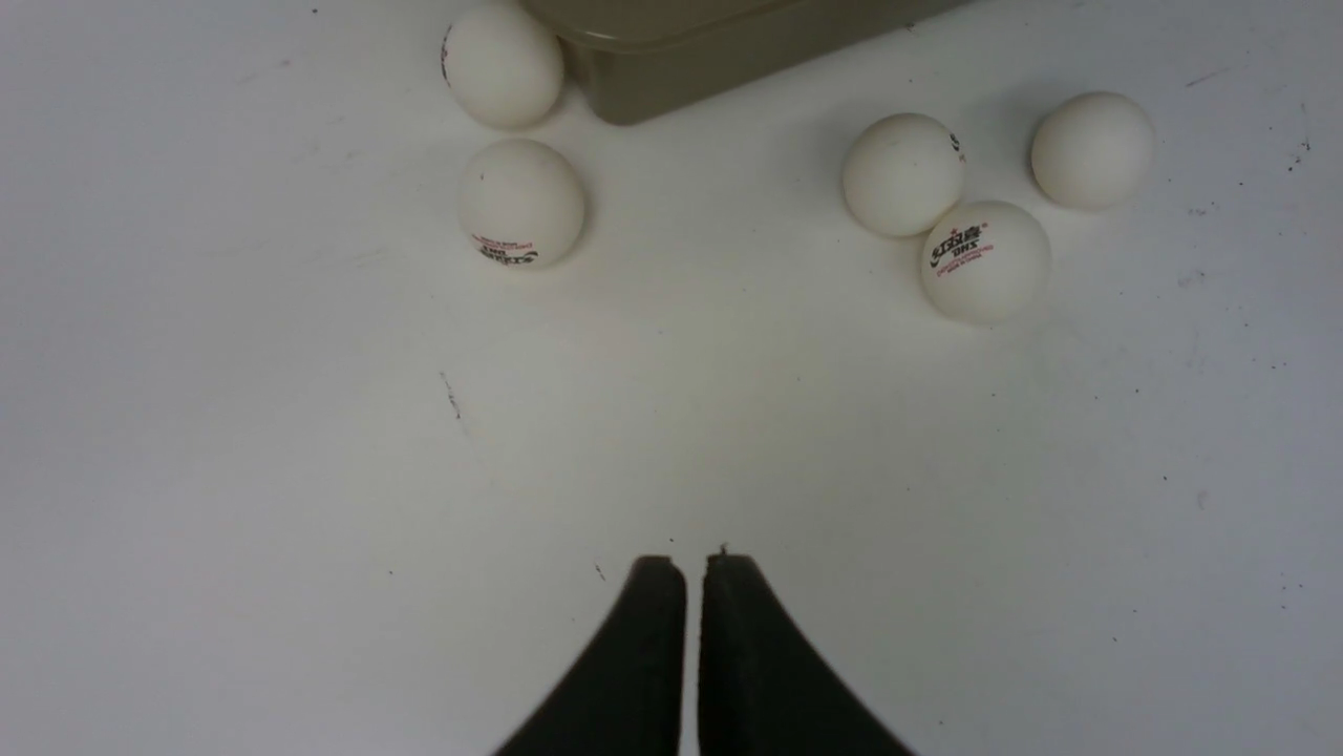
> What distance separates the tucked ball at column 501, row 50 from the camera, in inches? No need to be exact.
The depth is 12 inches.
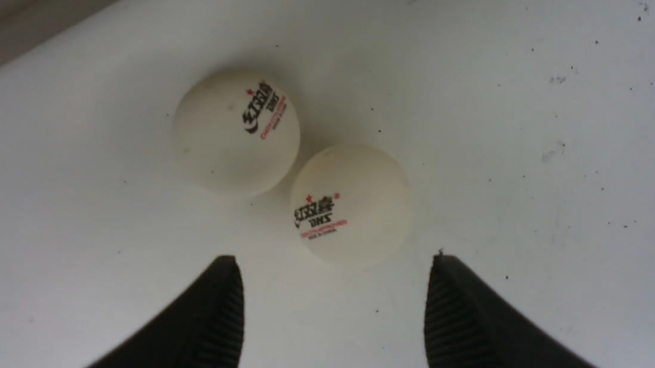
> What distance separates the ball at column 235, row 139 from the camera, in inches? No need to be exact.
The depth is 6 inches.
